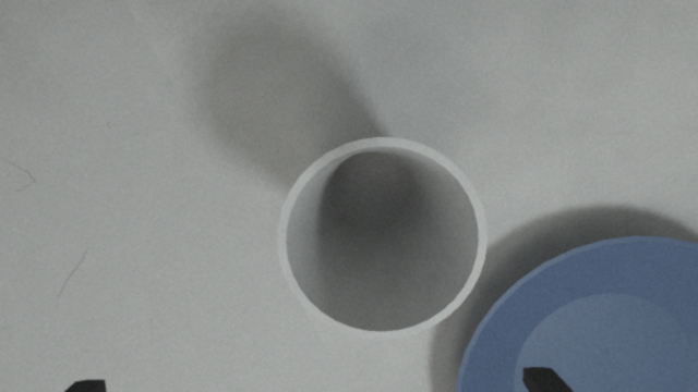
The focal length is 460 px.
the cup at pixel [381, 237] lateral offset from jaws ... 3cm to the right.
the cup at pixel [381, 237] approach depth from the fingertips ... 13cm.
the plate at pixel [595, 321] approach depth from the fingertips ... 14cm.
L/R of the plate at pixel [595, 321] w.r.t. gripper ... Right.
